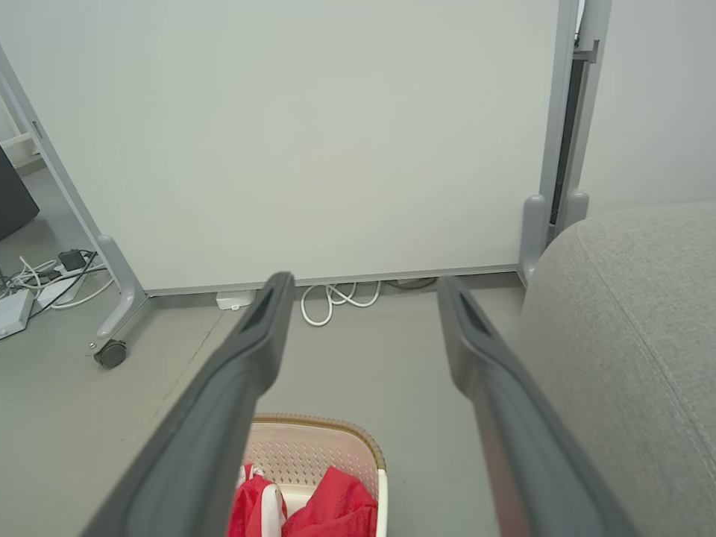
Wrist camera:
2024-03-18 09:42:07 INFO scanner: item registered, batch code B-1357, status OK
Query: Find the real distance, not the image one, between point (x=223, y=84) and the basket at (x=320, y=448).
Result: Roughly 0.614 metres.
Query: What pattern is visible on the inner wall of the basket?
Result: The inner wall of the basket has a pattern of small, regularly spaced dots.
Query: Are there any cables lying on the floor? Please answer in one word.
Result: Yes
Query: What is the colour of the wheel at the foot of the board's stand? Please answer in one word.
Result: Black
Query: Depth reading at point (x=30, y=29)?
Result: Roughly 0.611 metres from the viewpoint.
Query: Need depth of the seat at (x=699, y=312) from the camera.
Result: About 0.263 metres from the camera.
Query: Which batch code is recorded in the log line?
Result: Batch code B-1357
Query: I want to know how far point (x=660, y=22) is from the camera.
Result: It's about 0.517 metres away.
